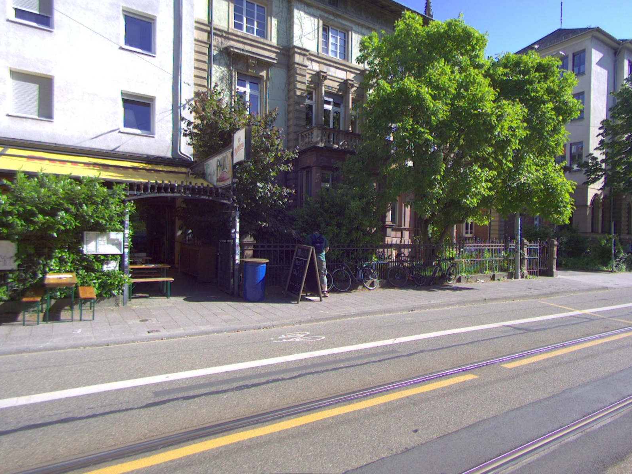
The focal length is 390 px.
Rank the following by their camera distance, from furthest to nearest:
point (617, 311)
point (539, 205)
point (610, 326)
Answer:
point (539, 205) → point (617, 311) → point (610, 326)

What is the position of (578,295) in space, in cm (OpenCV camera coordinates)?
(828, 177, 1255)

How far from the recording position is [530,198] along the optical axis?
14.1 metres

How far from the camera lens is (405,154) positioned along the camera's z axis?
1142 cm

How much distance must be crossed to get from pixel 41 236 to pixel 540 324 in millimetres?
9943

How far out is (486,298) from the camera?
11.8 meters

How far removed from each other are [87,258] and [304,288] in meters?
5.43

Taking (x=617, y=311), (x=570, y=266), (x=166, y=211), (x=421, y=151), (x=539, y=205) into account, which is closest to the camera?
(x=617, y=311)

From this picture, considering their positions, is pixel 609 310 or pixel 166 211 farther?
pixel 166 211

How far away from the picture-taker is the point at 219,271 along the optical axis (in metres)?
10.9

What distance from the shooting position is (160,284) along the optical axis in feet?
34.1

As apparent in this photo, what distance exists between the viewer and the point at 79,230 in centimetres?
833

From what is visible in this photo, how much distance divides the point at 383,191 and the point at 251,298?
5.62 m

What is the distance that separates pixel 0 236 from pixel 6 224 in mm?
547

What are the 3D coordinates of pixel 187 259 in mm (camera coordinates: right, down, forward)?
(-4220, 719, 12616)

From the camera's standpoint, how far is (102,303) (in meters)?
8.19

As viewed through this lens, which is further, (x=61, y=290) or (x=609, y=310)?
(x=609, y=310)

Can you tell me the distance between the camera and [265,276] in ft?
37.2

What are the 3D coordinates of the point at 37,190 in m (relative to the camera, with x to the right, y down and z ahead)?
(-5.24, -0.84, 7.15)

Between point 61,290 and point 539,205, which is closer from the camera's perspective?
point 61,290

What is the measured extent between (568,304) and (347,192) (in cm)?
648

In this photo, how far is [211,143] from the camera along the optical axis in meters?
11.7

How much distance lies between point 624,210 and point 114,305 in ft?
153
